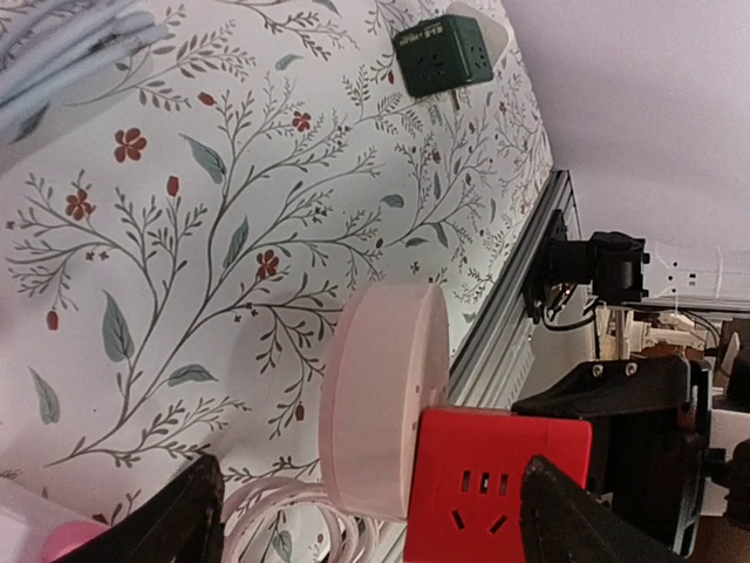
(1) Rotating the picture 90 degrees counterclockwise, which would sit farther left, the dark green cube at (x=441, y=53) or the red plug?
Solution: the dark green cube
(2) In pixel coordinates with the origin at the top-left and y increasing downward, which has the smaller y value: the red plug or the dark green cube at (x=441, y=53)?
Solution: the dark green cube
(3) If the camera focused exactly on the red plug, would the dark green cube at (x=441, y=53) be blurred because it lies in front of the focus or behind the focus?
Solution: behind the focus
(4) Would the red plug need a longer hook than the dark green cube at (x=441, y=53) to pull it in to the camera?
Solution: no
